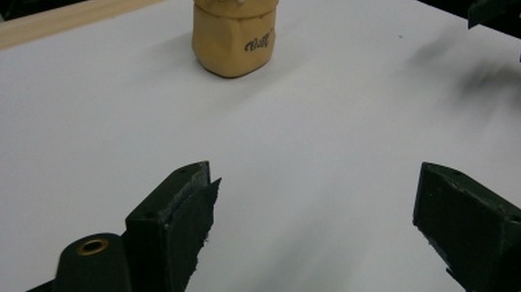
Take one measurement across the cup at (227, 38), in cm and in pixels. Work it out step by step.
Actual size ≈ 7.9 cm
Opposite edges: (192, 38), (274, 38)
Size in pixels = 274 - 192 = 82 px
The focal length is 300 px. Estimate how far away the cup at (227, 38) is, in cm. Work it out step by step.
Depth = focal length × actual size / size in pixels = 300 × 7.9 / 82 = 28.9 cm
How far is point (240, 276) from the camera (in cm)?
17.9
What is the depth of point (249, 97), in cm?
28.2
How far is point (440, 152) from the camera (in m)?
0.268
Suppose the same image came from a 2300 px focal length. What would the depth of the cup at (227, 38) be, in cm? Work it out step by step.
Depth = focal length × actual size / size in pixels = 2300 × 7.9 / 82 = 221.6 cm
